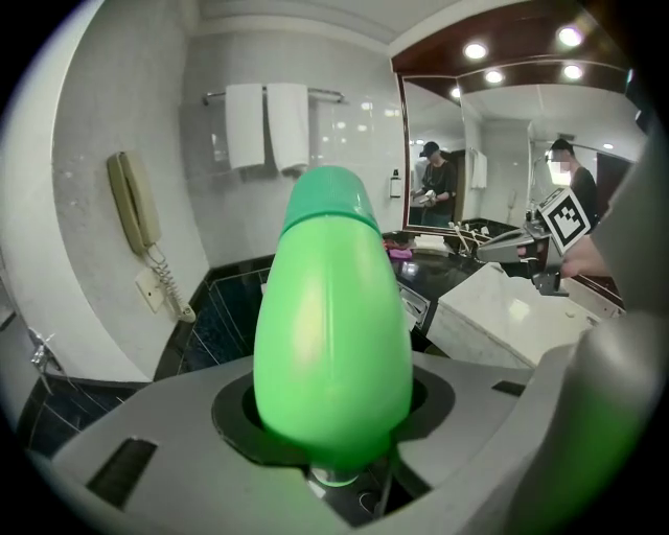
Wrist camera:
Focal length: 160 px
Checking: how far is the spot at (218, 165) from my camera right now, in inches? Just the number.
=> 19.8
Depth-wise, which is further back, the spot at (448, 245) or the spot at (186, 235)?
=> spot at (448, 245)
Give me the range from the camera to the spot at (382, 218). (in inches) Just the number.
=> 36.4
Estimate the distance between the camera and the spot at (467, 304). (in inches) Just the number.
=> 17.8
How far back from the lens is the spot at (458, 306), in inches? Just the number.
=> 17.9
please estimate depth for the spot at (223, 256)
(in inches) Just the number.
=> 25.6
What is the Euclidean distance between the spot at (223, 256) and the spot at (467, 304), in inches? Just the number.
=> 40.4
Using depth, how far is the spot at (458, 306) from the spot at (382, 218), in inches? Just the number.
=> 25.6
